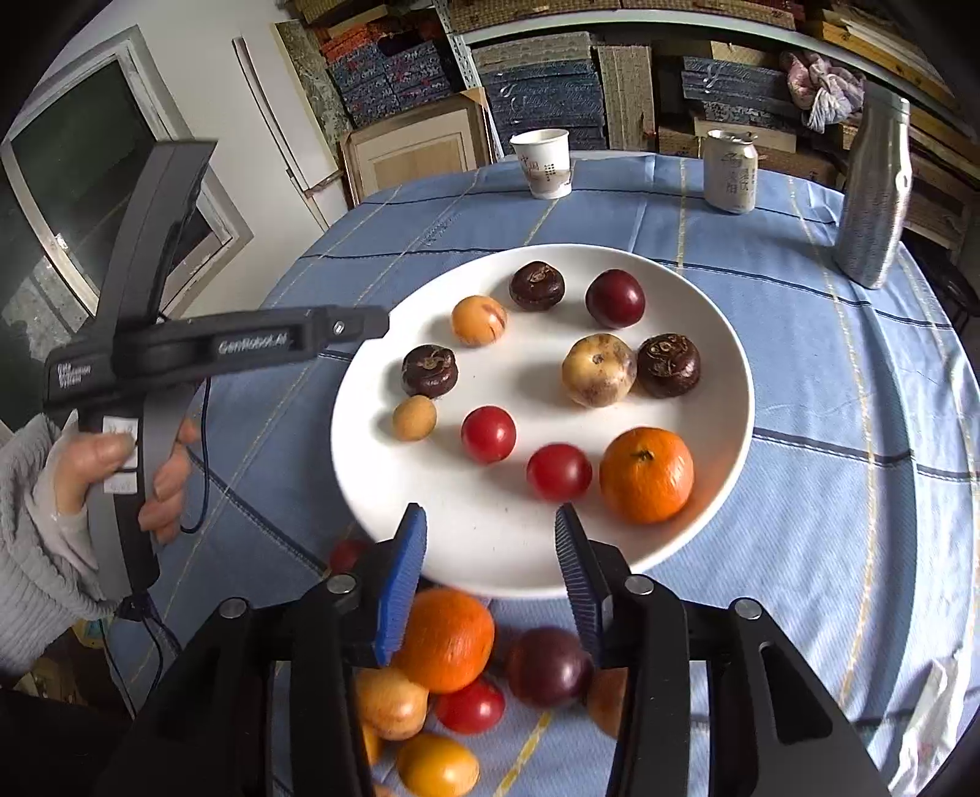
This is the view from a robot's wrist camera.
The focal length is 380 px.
which one is shorter in length in real life, the red tomato near x=488, y=430 or the paper cup?
A: the paper cup
B: the red tomato
B
I need the tangerine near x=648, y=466 at the red tomato near x=488, y=430. Do I move it left or right in the picture?
A: right
B: left
B
Seen from the camera, does the paper cup have to move closer or farther to get over to the white oval plate near x=491, y=535?
A: closer
B: farther
A
In comparison with the tangerine, is the white oval plate near x=491, y=535 positioned left or right in the photo?
A: left
B: right
A
If the robot picked up the paper cup and carried it to the tangerine, would that object end up farther from the camera or closer to it than where it started?
A: farther
B: closer
B
Which way does the red tomato near x=488, y=430 need to move relative to the camera to reach the paper cup, farther or closer?
A: closer
B: farther
B
Which direction in the image, down or up, should the red tomato near x=488, y=430 be moved toward the paper cup?
A: up
B: down
A
